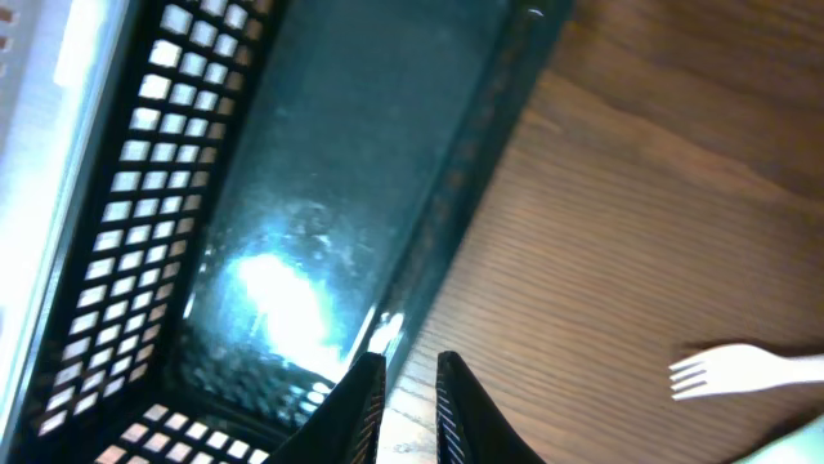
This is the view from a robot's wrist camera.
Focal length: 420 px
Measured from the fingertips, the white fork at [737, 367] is 8.4 in away.
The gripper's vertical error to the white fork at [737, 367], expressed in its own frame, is 3.3 in down.
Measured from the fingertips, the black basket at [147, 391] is 7.9 in away.
